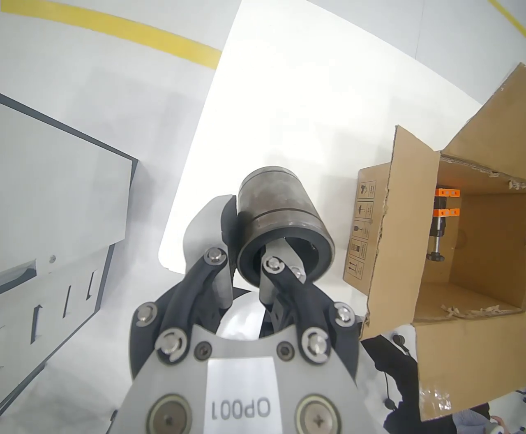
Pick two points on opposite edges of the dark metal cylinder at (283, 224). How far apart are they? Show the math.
Physical size ≈ 5.0 cm
Edges: (234, 228), (322, 221)
Size in the image = √((322 − 234)² + (228 − 221)²) = 88 px
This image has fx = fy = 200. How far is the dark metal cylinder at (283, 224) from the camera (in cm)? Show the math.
Depth = focal length × physical size ÷ size in the image = 200 × 5.0 ÷ 88 = 11.4 cm
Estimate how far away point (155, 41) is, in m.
0.868
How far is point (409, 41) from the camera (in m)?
1.067
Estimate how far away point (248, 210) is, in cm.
11.7
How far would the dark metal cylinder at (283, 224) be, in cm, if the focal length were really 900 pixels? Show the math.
Depth = focal length × physical size ÷ size in the image = 900 × 5.0 ÷ 88 = 51.1 cm
